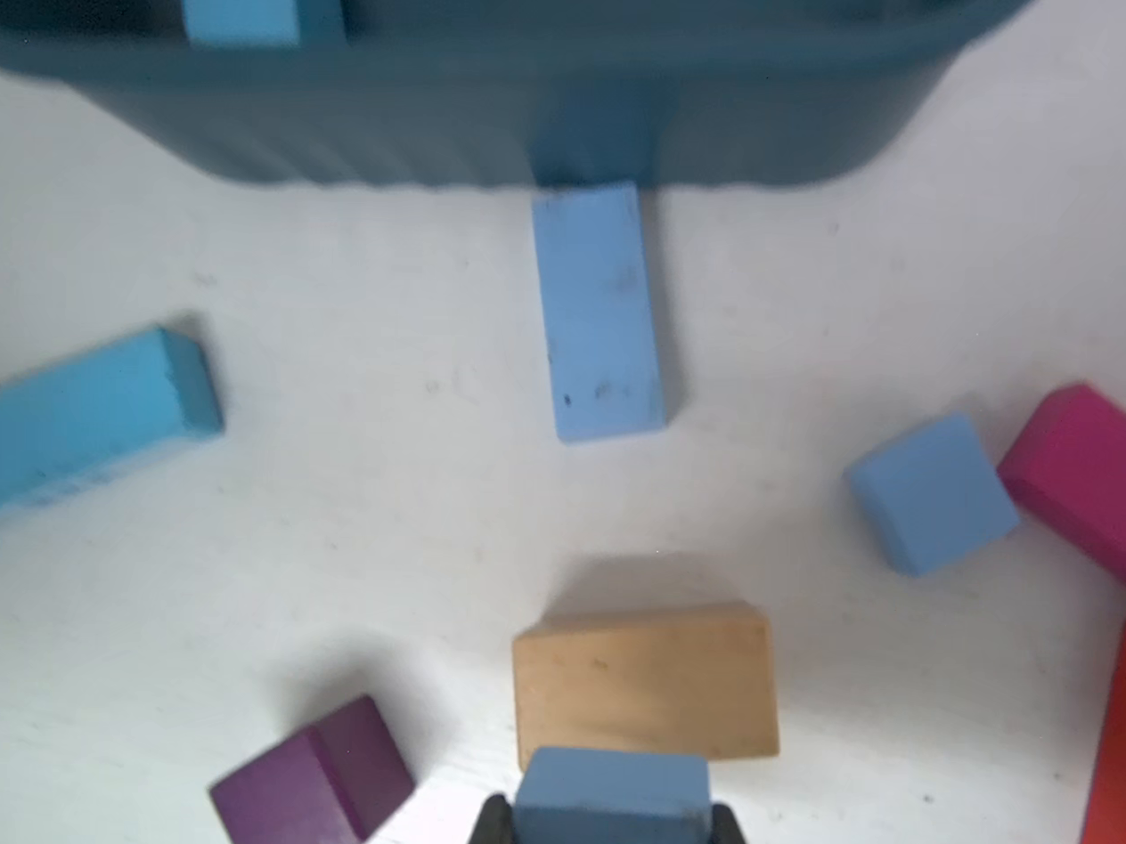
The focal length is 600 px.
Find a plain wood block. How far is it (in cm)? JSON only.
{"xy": [645, 685], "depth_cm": 13.6}
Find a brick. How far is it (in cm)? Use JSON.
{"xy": [599, 312], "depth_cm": 15.6}
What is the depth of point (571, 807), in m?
0.085
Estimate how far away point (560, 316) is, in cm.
15.6
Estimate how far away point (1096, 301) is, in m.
0.164
